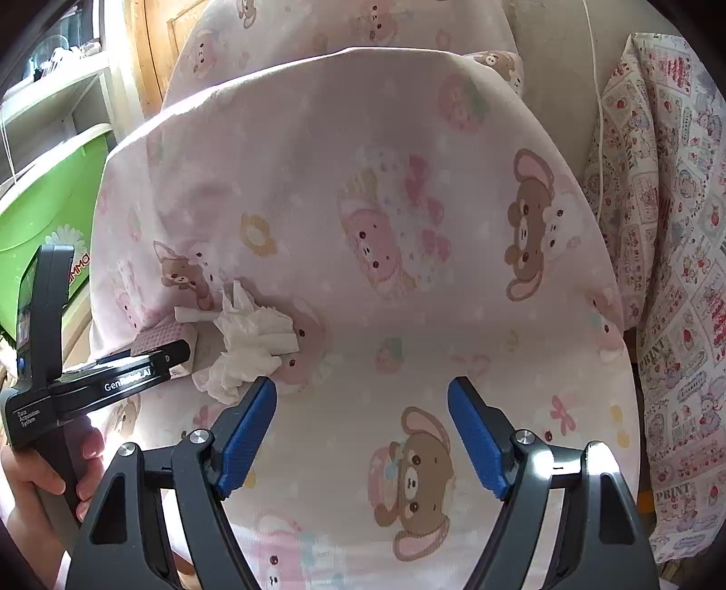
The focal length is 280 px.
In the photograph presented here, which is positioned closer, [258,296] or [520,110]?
[520,110]

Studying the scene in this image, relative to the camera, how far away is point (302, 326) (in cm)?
22.2

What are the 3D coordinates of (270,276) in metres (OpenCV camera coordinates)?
(-0.067, -0.022, 0.194)

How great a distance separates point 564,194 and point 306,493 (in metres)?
0.242

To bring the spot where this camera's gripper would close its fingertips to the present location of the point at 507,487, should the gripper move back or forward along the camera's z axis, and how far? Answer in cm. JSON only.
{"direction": "back", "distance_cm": 7.4}

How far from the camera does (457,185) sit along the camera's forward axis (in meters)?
0.133

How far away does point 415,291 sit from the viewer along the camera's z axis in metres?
0.183

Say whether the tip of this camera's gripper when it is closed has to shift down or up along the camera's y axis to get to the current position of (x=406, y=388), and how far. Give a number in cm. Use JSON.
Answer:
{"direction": "down", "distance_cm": 2.0}

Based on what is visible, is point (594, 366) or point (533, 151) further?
point (594, 366)

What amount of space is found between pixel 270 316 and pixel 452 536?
19.7 cm

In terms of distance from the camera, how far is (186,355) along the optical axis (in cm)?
19.1

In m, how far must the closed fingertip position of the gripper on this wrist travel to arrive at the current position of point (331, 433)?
0.066

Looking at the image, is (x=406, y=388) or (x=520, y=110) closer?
(x=520, y=110)

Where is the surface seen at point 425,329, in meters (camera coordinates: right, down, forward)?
(0.047, 0.017, 0.204)

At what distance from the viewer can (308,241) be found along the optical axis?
169 mm

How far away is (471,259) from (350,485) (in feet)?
0.514

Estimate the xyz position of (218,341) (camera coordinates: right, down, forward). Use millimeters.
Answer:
(-132, 33, 232)

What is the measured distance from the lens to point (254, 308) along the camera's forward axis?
8.33 inches

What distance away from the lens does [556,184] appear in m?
0.124

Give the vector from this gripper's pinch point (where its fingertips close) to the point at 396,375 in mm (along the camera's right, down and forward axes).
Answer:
(23, 13, 65)

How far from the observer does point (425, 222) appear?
15.1 centimetres

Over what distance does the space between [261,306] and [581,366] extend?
263 millimetres

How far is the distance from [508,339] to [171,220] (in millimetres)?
272

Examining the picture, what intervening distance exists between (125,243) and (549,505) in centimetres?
38.8

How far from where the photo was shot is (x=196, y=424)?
0.179 m
